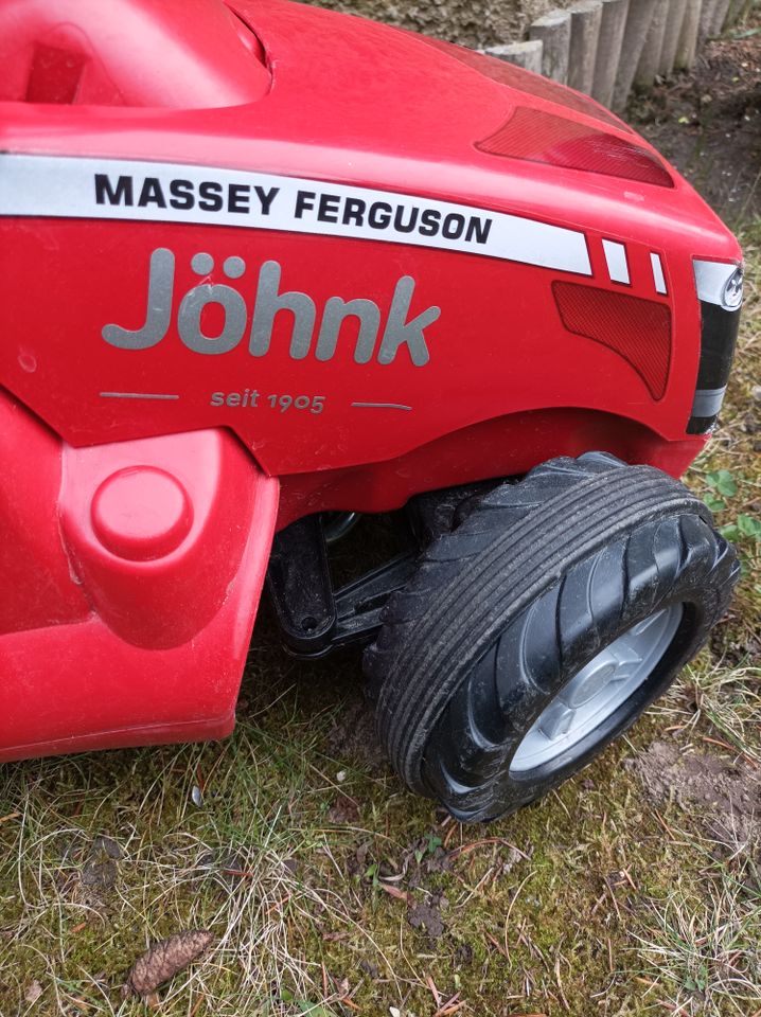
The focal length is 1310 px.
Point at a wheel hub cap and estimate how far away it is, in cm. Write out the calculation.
Position in the image: (597, 691)
Edge pixels: (512, 771), (682, 608)
Size in pixels = sqrt((682 - 512)**2 + (771 - 608)**2) = 236 px
Physical size ~ 14.1 cm
Depth = focal length * physical size / size in pixels = 1310 * 14.1 / 236 = 78.3 cm
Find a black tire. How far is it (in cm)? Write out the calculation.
Position in the image: (536, 624)
Edge pixels: (393, 761), (679, 484)
Size in pixels = sqrt((679 - 393)**2 + (761 - 484)**2) = 398 px
Physical size ~ 20.6 cm
Depth = focal length * physical size / size in pixels = 1310 * 20.6 / 398 = 67.8 cm
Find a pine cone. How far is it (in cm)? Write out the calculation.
Position in the image: (166, 960)
Edge pixels: (125, 989), (207, 931)
Size in pixels = sqrt((207 - 125)**2 + (989 - 931)**2) = 100 px
Physical size ~ 5.7 cm
Depth = focal length * physical size / size in pixels = 1310 * 5.7 / 100 = 74.7 cm
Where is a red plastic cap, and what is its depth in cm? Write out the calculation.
Position in the image: (141, 513)
Edge pixels: (91, 513), (192, 514)
Size in pixels = sqrt((192 - 91)**2 + (514 - 513)**2) = 101 px
Physical size ~ 4.8 cm
Depth = focal length * physical size / size in pixels = 1310 * 4.8 / 101 = 62.3 cm
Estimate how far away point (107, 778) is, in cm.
80.7
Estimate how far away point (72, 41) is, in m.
0.59
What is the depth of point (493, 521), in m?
0.69
